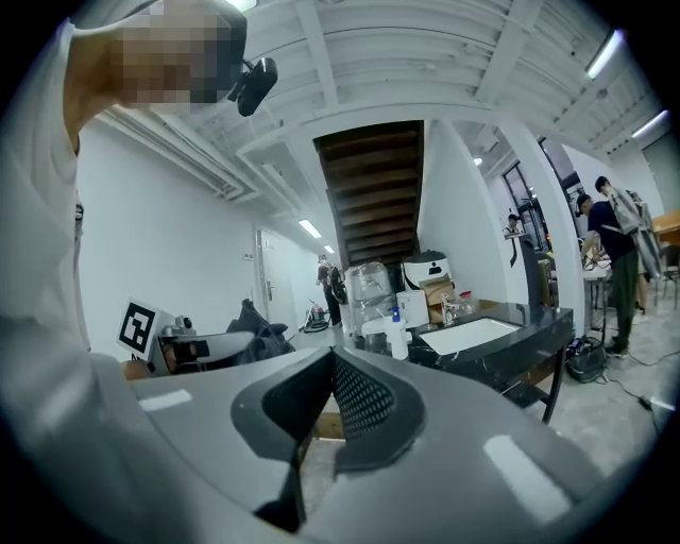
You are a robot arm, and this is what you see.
**Could you tell me how far apart pixel column 456, row 361 and pixel column 233, row 134 really are (m)? Round it.**
Approximately 2.4 m.

**Could you tell me how far apart the soap dispenser @ column 397, row 336 and pixel column 446, row 162 really are (m)? Round it.**
Approximately 1.8 m.

**Could you tell me how far apart pixel column 296, row 209 and pixel column 311, row 322 really are (m)? Round it.**
Approximately 2.6 m.

**Could you tell me how far apart pixel column 405, row 296 and pixel column 250, row 254 really are (m)? Round it.**
Approximately 2.1 m.

**Depth of pixel column 250, row 254 from the viewer (m)? Round it.**
Approximately 2.2 m.

**Which one is more distant from the lens: the soap dispenser @ column 397, row 336 or pixel column 446, row 162?**
Pixel column 446, row 162.

